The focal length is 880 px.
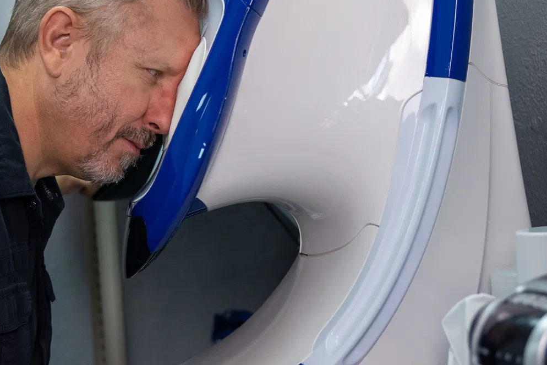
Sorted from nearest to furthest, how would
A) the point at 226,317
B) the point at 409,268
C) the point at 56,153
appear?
the point at 409,268
the point at 56,153
the point at 226,317

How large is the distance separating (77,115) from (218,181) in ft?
0.78

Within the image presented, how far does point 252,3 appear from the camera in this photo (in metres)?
0.73

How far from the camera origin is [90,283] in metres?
1.88

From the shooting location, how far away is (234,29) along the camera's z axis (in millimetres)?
731

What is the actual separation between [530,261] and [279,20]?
0.27 metres

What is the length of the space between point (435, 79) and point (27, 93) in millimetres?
456

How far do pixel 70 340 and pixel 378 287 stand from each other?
1.29 m

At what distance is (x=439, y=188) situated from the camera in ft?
2.41

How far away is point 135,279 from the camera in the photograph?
1.89 meters

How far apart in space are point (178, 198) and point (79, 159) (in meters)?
0.24

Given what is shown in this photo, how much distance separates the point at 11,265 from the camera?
33.2 inches

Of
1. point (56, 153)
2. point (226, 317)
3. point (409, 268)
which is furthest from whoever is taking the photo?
point (226, 317)

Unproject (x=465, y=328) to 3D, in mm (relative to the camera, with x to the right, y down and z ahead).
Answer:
(138, 104, 658)

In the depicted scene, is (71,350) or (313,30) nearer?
(313,30)

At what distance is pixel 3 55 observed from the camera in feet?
3.19

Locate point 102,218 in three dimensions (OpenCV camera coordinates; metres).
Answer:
(-0.33, 0.07, 1.67)

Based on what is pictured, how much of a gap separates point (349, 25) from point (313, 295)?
24 cm

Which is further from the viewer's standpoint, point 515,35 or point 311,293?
point 515,35

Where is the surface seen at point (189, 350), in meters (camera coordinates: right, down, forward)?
(-0.19, 0.37, 1.96)

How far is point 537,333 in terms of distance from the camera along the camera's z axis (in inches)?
17.2

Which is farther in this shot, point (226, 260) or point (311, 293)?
point (226, 260)

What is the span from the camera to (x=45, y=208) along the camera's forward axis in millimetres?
1020
